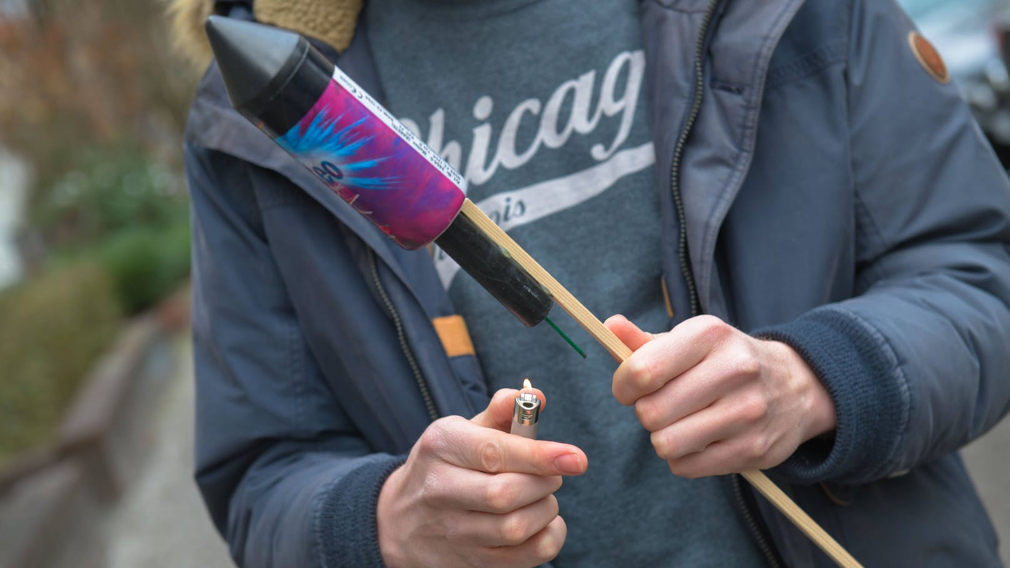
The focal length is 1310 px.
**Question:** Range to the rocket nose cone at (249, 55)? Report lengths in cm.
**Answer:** 66.9 centimeters

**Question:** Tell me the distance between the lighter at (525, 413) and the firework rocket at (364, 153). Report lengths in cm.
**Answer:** 16.4 centimeters

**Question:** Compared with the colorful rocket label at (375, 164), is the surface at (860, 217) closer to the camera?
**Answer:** no

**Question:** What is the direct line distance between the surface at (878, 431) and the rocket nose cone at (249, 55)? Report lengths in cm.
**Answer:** 43.1 centimeters

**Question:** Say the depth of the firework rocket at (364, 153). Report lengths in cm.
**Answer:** 69.0 centimeters

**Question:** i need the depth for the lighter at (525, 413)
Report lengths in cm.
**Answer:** 70.6 centimeters

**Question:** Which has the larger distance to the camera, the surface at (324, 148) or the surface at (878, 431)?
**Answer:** the surface at (878, 431)

